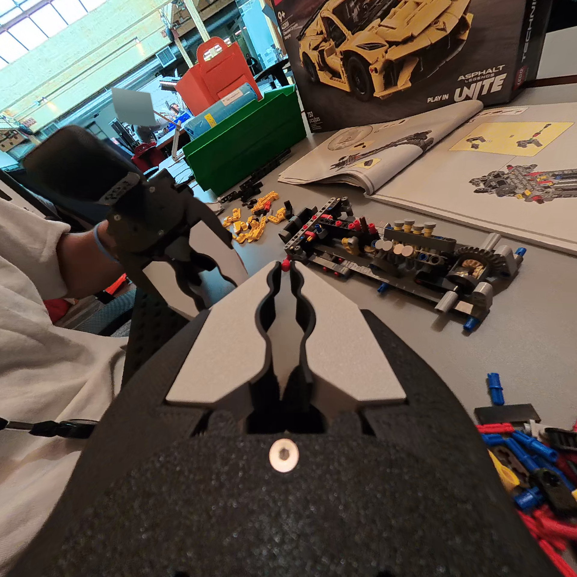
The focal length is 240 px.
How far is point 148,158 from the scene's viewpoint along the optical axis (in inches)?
107.85

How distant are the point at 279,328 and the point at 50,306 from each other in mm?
3101

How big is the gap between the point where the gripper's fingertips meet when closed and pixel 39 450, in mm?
247

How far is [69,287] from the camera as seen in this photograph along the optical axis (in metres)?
0.38

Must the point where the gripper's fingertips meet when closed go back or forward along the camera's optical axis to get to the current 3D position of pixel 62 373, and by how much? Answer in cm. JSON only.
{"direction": "forward", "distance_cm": 10.4}

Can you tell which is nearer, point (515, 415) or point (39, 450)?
point (515, 415)

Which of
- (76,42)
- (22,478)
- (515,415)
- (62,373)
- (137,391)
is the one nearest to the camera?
(137,391)

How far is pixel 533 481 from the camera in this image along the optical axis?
10.2cm

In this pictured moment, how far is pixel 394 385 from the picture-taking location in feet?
0.22

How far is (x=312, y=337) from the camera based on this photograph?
0.08 m

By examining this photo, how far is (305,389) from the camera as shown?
0.584 ft

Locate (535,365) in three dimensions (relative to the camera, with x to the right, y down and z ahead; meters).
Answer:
(0.133, 0.042, 0.131)

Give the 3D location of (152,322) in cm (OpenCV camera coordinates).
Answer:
(-16.5, 4.2, 29.3)

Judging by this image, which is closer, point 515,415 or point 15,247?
point 515,415

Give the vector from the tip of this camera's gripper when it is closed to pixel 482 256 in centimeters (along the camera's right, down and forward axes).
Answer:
(12.8, -0.6, 0.6)

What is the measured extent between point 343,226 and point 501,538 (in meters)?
0.21

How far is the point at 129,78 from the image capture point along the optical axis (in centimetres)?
489.0

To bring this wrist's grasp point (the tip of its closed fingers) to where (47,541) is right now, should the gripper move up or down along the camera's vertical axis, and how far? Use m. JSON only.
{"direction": "down", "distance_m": 0.059}

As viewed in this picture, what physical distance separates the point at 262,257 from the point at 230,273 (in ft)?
0.33

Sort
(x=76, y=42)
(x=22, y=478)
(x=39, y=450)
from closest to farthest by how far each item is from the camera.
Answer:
1. (x=22, y=478)
2. (x=39, y=450)
3. (x=76, y=42)

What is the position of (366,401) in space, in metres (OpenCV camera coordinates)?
(0.021, 0.030, 0.064)

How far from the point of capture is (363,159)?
31.8 centimetres

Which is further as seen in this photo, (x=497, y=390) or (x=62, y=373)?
(x=62, y=373)

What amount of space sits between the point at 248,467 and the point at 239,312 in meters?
0.05

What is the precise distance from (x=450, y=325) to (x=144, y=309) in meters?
0.34

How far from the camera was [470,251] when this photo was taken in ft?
0.54

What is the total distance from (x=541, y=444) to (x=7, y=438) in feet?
1.12
